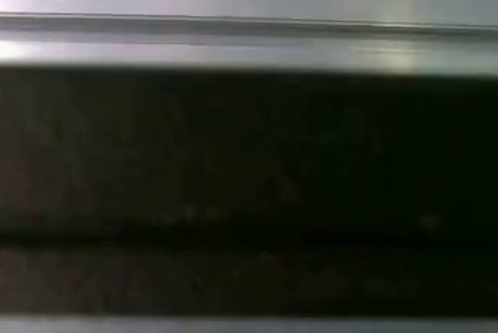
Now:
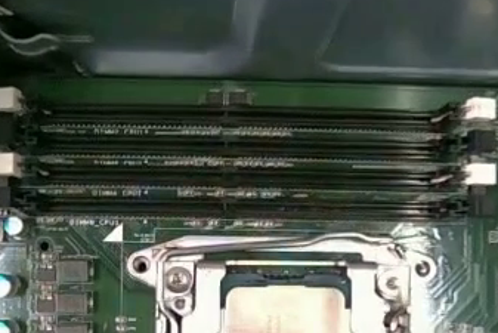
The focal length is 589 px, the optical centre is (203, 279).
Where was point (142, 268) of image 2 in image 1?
out of view
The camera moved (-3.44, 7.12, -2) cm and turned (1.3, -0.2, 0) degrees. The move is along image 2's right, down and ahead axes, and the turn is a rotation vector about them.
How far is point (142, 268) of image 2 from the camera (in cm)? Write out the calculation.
In image 1: out of view, so can't triangulate
Depth by eye ~ 19.6 cm
